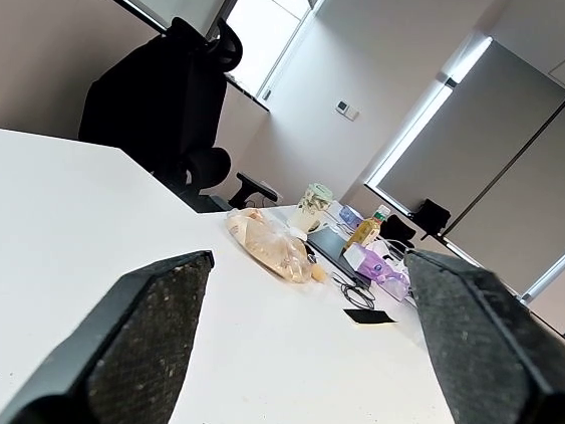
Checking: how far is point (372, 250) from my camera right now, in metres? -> That's 0.904 m.
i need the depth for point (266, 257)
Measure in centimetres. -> That's 57.0 cm.
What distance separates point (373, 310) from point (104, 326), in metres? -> 0.757 m or so.
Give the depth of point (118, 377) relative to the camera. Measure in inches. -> Close to 2.1 in.
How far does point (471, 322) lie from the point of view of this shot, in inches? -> Its depth is about 2.3 in.
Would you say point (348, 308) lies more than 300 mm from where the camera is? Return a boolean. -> true
